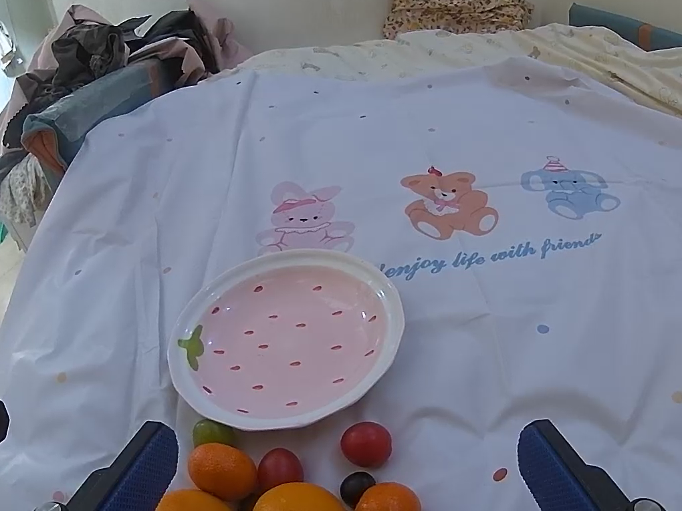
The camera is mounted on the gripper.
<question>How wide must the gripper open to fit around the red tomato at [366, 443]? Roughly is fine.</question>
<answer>0.03 m</answer>
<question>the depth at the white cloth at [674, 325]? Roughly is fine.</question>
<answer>0.28 m</answer>
